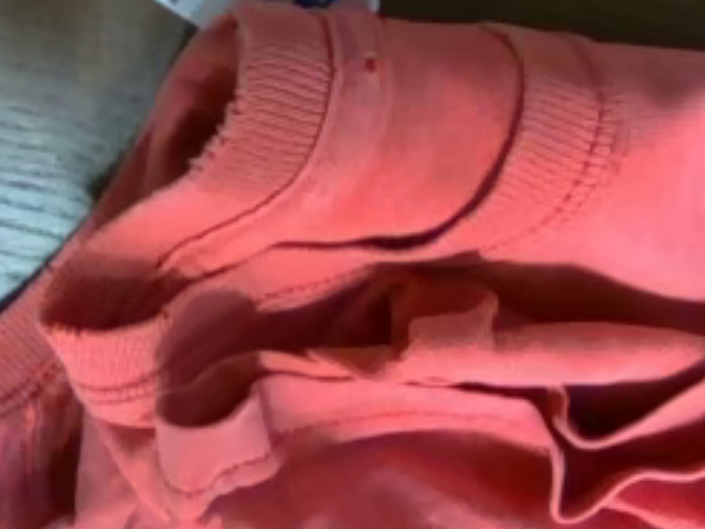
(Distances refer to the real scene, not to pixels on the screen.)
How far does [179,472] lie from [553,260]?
0.077m

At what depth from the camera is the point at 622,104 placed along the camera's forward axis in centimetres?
16.5

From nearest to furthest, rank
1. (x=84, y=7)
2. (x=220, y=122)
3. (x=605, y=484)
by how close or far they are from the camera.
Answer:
(x=220, y=122), (x=84, y=7), (x=605, y=484)

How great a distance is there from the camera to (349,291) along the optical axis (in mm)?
170

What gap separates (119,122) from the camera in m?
0.178

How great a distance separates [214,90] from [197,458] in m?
0.062

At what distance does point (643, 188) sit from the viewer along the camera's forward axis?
17.4 cm

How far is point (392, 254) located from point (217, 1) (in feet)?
0.189

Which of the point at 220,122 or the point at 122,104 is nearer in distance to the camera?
the point at 220,122

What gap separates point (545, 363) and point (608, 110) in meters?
0.046

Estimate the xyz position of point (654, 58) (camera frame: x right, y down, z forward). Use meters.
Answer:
(0.051, -0.036, 0.174)

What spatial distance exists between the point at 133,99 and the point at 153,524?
8.3cm

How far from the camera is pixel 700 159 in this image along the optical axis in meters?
0.175

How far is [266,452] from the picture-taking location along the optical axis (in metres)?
0.164

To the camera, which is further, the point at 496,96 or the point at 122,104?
the point at 122,104

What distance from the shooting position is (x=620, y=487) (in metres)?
0.188

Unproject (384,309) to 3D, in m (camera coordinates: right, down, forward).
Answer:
(0.005, 0.008, 0.174)

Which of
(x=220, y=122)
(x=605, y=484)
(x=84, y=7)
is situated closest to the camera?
(x=220, y=122)

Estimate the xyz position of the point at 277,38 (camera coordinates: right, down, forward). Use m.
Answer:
(-0.011, -0.033, 0.139)

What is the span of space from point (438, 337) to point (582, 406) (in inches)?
1.54

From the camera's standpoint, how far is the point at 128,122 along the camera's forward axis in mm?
178

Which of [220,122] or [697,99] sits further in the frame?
[697,99]

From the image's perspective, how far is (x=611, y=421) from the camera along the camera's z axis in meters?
0.192
